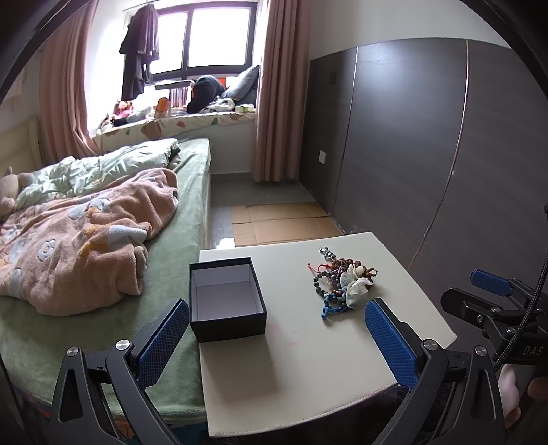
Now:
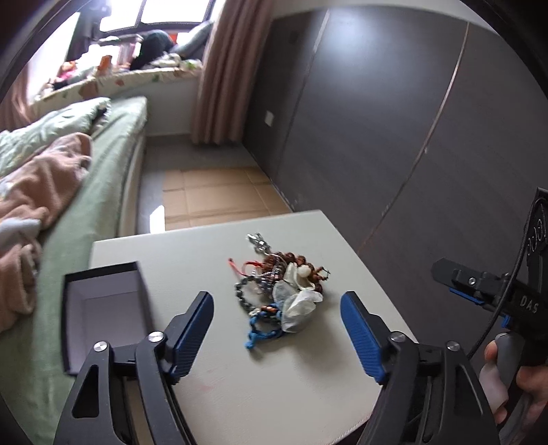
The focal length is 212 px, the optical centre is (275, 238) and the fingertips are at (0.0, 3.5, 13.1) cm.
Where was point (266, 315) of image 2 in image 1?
[335, 296]
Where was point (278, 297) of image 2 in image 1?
[343, 283]
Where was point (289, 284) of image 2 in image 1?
[350, 275]
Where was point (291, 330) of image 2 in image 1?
[352, 306]
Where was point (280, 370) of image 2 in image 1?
[344, 334]
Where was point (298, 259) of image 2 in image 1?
[355, 262]
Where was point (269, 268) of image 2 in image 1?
[336, 267]
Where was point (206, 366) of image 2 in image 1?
[292, 329]
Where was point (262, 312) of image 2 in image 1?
[332, 294]
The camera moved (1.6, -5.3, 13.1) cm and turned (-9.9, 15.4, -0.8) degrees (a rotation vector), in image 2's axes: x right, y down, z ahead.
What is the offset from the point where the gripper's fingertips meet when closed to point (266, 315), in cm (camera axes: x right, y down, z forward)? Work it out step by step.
Match in image 1: (335, 296)
Lens distortion: small
Corrected for the turn = (335, 296) rotated by (9.9, -15.4, 0.8) degrees = (275, 257)
Shift in y = 257 - 315 = -58 px
Pixels from centre = 257 - 238 = 19 px
Depth = (focal length * move down - pixels from centre * move ahead) / shift = (212 * (-5.3) - 19 * 13.1) / (-58) = (-1123.6 - 248.9) / (-58) = -1372.5 / (-58) = 23.7 cm
Right of the camera ~ -1.0 cm
Down from the camera ~ 9.1 cm
Offset = (right, down, depth) - fingertips = (-1.0, 9.1, 23.7) - (0.0, 3.5, 13.1) = (-1.0, 5.6, 10.6) cm
If I closed now, would that point be between the fingertips? no
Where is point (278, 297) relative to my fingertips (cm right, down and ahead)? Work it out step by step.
Match in image 1: (343, 283)
Lens distortion: small
Corrected for the turn = (343, 283) rotated by (9.9, -15.4, 0.8) degrees = (283, 245)
Shift in y = 245 - 297 = -52 px
Pixels from centre = 245 - 238 = 7 px
Depth = (focal length * move down - pixels from centre * move ahead) / shift = (212 * (-5.3) - 7 * 13.1) / (-52) = (-1123.6 - 91.7) / (-52) = -1215.3 / (-52) = 23.4 cm
Right of the camera ~ 0.3 cm
Down from the camera ~ 6.8 cm
Offset = (right, down, depth) - fingertips = (0.3, 6.8, 23.4) - (0.0, 3.5, 13.1) = (0.3, 3.3, 10.3) cm
If I closed now, would that point be between the fingertips? no
